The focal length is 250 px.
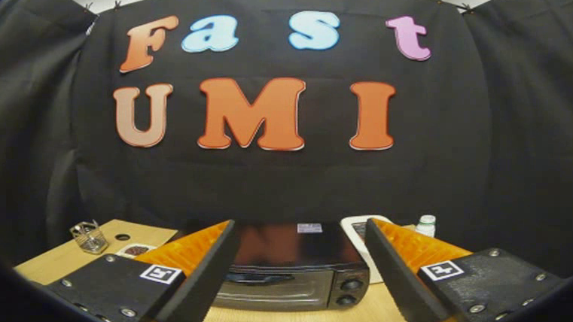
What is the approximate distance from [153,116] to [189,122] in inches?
6.49

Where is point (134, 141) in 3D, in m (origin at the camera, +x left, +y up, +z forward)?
(0.627, 0.074, 0.872)

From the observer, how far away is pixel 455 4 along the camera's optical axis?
755 mm

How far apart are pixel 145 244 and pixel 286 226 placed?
1.647 feet

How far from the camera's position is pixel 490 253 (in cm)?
7.1

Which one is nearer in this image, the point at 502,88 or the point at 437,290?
the point at 437,290

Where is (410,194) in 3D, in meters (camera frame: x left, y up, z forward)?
(-0.470, -0.157, 0.851)

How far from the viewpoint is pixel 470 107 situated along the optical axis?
80.0 centimetres

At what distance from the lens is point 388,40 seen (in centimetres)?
79.6

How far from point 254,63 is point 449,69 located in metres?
0.800

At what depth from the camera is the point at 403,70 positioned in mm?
807

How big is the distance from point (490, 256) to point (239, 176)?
84.2 cm

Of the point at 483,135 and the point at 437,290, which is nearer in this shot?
the point at 437,290

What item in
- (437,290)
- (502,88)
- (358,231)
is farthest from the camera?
(502,88)

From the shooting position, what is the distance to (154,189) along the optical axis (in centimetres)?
89.4

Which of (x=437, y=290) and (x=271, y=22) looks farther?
(x=271, y=22)

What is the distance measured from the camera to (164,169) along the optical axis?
0.881 m

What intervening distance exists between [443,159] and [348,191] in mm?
411

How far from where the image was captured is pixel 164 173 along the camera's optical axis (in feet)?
2.897

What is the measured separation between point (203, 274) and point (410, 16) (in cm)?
117.5

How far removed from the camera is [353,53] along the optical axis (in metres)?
0.804

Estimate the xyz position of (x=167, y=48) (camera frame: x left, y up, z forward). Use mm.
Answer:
(499, 510, 822)

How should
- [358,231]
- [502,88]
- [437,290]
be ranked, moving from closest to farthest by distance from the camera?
[437,290] → [358,231] → [502,88]
